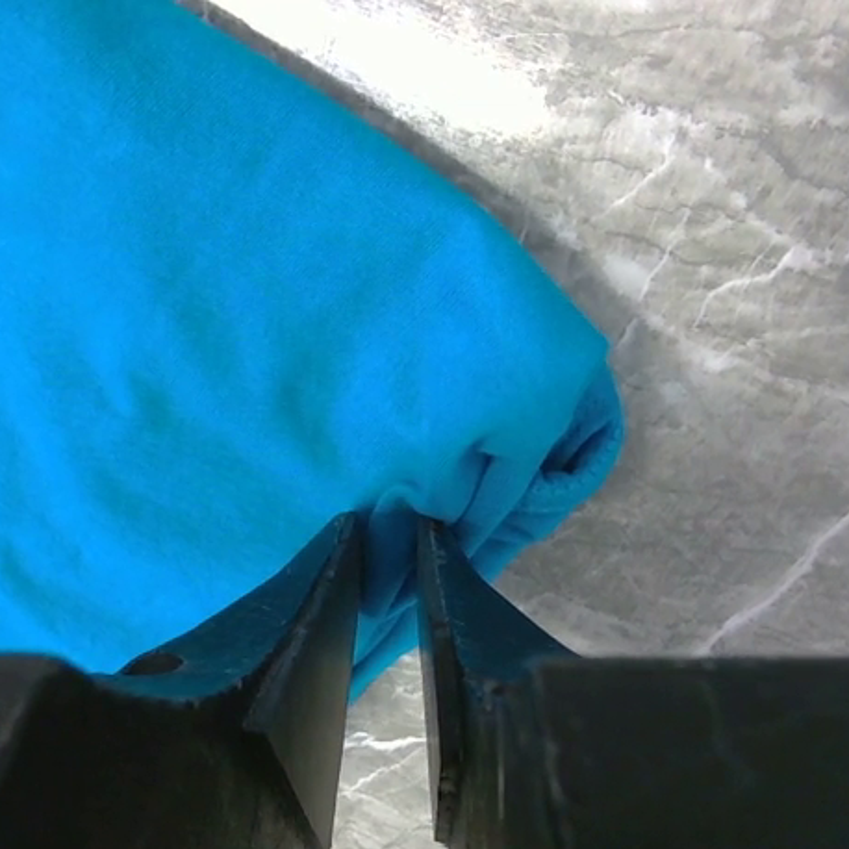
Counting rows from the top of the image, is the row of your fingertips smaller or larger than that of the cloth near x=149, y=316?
larger
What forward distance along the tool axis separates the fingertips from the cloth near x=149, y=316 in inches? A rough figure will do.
1
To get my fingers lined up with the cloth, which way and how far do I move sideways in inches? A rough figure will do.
left by 2
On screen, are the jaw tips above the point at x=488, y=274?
no
